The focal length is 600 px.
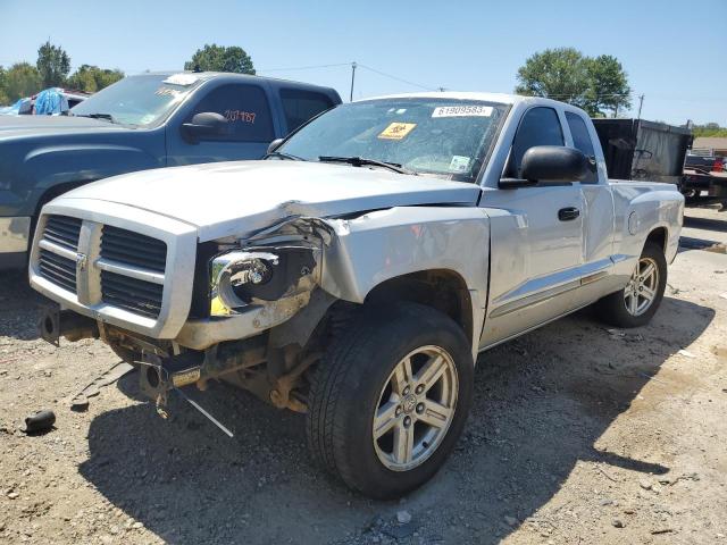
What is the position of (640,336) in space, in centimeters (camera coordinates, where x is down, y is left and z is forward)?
(55, -238, 514)

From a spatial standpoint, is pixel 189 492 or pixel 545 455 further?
pixel 545 455

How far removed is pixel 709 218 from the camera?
16.1 meters

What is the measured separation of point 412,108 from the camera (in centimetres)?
366

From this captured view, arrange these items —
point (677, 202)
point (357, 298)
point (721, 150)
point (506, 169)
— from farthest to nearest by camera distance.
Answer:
point (721, 150) > point (677, 202) > point (506, 169) > point (357, 298)

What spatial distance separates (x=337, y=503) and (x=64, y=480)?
123 centimetres

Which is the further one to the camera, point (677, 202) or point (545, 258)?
point (677, 202)

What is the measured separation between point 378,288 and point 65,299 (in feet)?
4.39

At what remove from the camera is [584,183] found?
397 cm

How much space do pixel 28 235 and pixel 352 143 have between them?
262 centimetres

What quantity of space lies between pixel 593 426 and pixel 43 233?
10.2 feet

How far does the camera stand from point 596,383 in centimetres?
412

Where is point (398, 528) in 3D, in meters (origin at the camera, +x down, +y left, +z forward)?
(1.07, -0.14, 2.49)

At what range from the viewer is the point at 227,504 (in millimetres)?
2566

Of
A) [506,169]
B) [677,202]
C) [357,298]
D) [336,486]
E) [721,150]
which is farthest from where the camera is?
[721,150]

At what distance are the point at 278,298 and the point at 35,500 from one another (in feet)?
4.63

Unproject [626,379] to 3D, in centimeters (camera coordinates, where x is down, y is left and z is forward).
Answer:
(75, -185, 421)

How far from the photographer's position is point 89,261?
238cm

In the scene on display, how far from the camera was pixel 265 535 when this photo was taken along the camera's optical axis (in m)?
2.40

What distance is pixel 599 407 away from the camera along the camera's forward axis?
3.74 metres

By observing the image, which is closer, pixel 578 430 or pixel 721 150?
pixel 578 430

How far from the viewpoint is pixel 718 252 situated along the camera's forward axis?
993cm

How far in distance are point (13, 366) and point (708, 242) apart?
11631 mm
